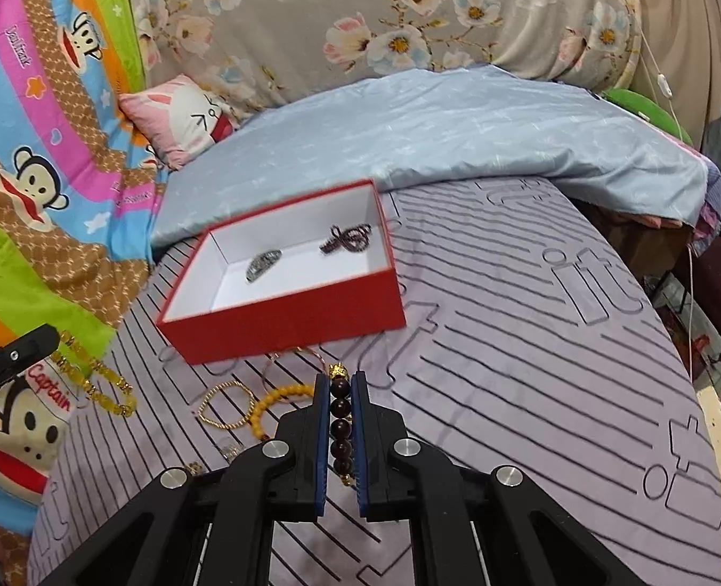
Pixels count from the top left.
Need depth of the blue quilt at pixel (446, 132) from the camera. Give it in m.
0.549 m
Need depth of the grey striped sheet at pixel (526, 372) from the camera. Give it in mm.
226 mm
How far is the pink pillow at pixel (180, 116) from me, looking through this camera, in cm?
84.3 cm
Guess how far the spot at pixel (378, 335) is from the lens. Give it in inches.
11.4 in
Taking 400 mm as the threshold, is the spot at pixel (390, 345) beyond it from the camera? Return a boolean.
false
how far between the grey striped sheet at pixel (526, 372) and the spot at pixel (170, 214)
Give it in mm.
661 mm
